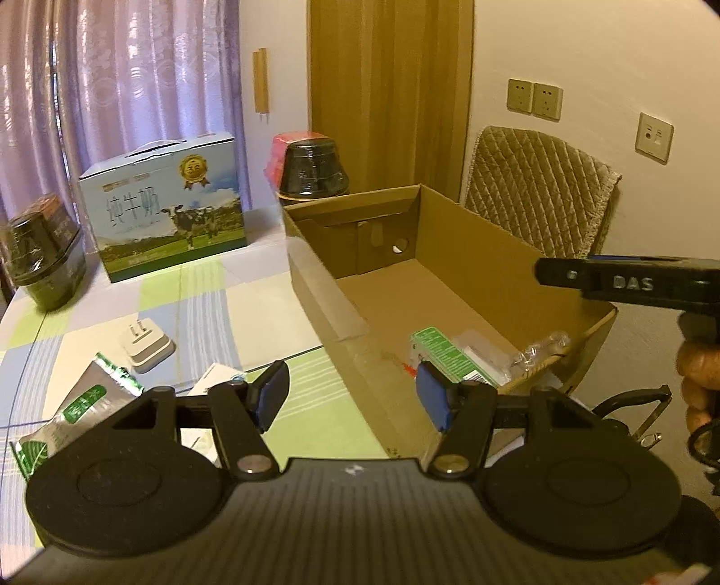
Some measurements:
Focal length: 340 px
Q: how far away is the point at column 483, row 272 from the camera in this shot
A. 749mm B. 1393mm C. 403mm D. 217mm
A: C.
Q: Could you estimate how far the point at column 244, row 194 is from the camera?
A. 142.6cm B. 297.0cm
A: A.
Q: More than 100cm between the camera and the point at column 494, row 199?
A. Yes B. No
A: B.
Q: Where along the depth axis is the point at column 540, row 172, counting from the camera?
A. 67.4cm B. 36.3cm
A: A.
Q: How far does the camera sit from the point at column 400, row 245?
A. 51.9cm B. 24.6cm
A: A.
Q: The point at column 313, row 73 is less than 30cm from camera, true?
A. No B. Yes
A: A.
